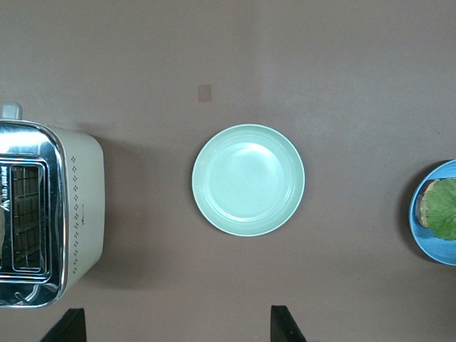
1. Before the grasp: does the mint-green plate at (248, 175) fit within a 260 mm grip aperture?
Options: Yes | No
Yes
